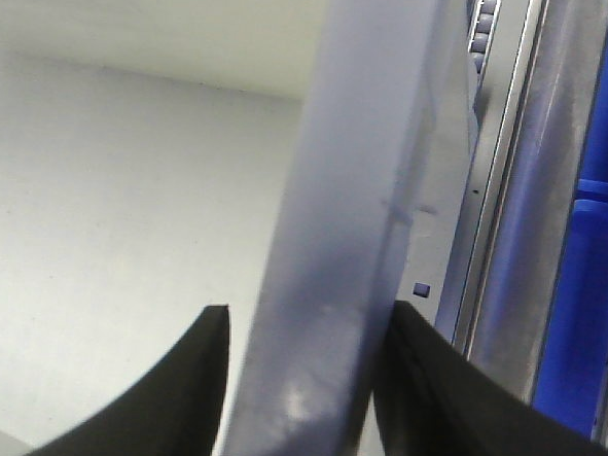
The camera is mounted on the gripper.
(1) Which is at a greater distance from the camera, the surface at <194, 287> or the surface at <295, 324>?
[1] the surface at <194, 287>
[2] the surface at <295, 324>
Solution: [1] the surface at <194, 287>
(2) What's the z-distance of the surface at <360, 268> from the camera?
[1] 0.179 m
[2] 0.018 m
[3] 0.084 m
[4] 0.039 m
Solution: [3] 0.084 m
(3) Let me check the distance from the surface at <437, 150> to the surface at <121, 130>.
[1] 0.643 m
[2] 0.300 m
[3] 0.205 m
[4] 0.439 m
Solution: [3] 0.205 m
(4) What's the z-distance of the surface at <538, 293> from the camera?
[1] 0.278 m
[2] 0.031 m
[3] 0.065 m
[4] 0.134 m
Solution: [1] 0.278 m
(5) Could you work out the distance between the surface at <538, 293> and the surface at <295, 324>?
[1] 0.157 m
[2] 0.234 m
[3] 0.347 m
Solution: [2] 0.234 m
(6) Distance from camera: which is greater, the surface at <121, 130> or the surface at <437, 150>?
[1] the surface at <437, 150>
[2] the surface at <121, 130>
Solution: [2] the surface at <121, 130>
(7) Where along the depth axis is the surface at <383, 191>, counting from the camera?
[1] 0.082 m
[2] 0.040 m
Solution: [1] 0.082 m
